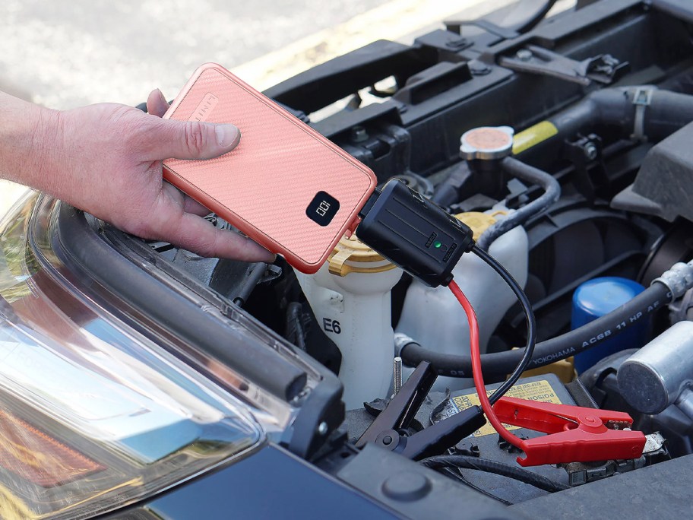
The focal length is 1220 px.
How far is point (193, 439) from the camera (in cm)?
88.8
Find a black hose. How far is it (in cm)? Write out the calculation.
Location: (548, 347)
Edges: (409, 365), (671, 299)
Apparent size = sqrt((671 - 409)^2 + (365 - 299)^2) = 270 px
Physical size: about 26.2 cm
Distance = focal length * physical size / apparent size = 1220 * 26.2 / 270 = 118.4 cm
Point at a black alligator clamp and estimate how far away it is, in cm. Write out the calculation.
Location: (407, 411)
Edges: (363, 432), (482, 414)
Apparent size = sqrt((482 - 363)^2 + (432 - 414)^2) = 120 px
Physical size: about 9.7 cm
Distance = focal length * physical size / apparent size = 1220 * 9.7 / 120 = 98.6 cm
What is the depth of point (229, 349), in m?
0.91
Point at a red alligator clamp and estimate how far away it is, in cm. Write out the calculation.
Location: (571, 432)
Edges: (498, 417), (643, 445)
Apparent size = sqrt((643 - 498)^2 + (445 - 417)^2) = 148 px
Physical size: about 12.8 cm
Distance = focal length * physical size / apparent size = 1220 * 12.8 / 148 = 105.5 cm
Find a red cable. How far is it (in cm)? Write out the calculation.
Location: (478, 368)
Edges: (454, 280), (511, 444)
Apparent size = sqrt((511 - 454)^2 + (444 - 280)^2) = 174 px
Physical size: about 14.6 cm
Distance = focal length * physical size / apparent size = 1220 * 14.6 / 174 = 102.4 cm
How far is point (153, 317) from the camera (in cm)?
94.7
